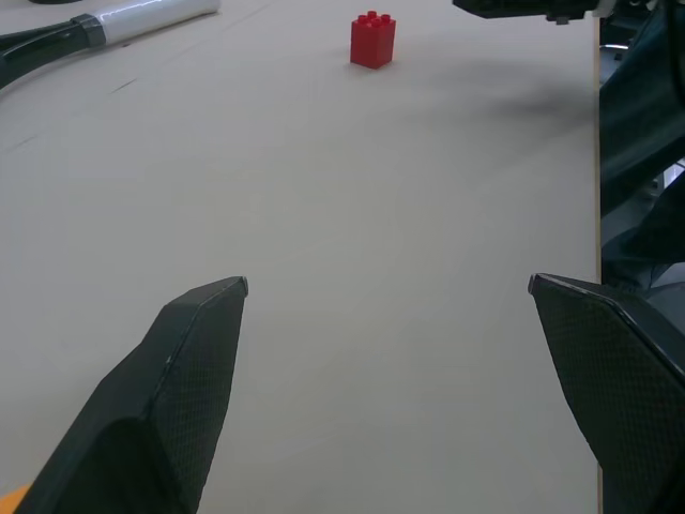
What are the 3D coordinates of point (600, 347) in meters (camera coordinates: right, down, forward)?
(0.046, 0.016, 0.074)

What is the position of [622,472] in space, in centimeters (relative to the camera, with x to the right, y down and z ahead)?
(4.6, 3.5, 6.8)

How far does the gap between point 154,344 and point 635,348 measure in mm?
76

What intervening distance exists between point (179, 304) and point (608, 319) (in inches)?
2.96

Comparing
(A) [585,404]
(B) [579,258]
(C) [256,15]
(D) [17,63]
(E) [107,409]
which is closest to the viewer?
(E) [107,409]

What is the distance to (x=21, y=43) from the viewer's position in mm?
330

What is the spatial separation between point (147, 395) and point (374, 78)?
1.142 ft

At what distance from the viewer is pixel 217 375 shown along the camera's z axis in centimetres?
7.8

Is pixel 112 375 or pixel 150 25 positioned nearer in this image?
pixel 112 375

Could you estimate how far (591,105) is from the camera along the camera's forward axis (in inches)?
12.93

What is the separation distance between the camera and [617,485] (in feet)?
0.227

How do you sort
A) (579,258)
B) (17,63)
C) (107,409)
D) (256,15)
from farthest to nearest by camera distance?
(256,15)
(17,63)
(579,258)
(107,409)

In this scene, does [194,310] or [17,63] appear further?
[17,63]

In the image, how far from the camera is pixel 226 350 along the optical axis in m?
0.084

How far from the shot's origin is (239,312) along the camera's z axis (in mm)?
95

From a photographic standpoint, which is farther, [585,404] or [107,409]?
[585,404]

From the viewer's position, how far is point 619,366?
0.069 meters

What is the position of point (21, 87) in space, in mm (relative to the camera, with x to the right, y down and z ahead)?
(-257, -138, 334)

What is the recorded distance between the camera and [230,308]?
0.290ft

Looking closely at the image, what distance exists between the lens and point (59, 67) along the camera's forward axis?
14.30 inches

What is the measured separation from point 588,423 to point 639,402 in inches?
0.58
